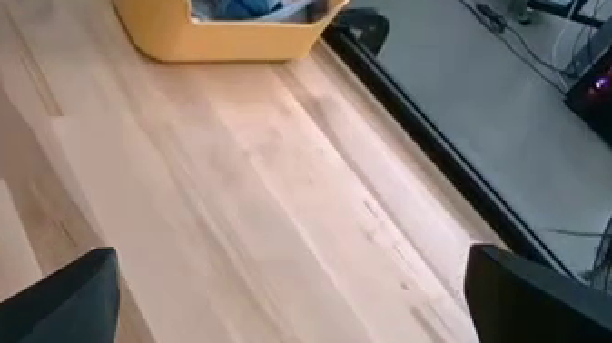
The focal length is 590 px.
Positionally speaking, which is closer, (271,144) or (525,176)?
(271,144)

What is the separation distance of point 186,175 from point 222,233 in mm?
55

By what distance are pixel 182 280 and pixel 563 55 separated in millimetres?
3366

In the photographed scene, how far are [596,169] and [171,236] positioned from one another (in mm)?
2600

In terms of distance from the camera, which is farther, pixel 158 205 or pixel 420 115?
pixel 420 115

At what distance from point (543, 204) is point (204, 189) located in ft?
6.764

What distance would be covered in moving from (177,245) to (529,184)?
2127mm

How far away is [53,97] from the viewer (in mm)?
423

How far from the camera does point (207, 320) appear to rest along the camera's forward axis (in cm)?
35.4

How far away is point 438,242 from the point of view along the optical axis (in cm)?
49.5

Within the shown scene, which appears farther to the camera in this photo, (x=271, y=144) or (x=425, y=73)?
(x=425, y=73)

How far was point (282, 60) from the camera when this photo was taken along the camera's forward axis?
0.580 metres

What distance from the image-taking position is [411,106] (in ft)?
1.954

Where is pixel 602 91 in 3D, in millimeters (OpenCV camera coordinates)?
(1395, -381, 2935)

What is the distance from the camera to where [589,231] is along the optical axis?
227.7 cm

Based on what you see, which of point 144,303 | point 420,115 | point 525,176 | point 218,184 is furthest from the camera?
point 525,176

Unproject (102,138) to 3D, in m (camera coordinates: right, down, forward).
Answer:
(-0.148, -0.024, 0.416)

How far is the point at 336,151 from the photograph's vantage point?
519 millimetres

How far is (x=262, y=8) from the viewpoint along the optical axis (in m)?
0.540

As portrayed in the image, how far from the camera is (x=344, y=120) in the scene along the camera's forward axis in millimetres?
555

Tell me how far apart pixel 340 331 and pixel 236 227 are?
3.90 inches

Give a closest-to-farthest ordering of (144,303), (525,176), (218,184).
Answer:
(144,303) → (218,184) → (525,176)

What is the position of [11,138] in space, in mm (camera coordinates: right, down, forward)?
(-200, -22, 382)
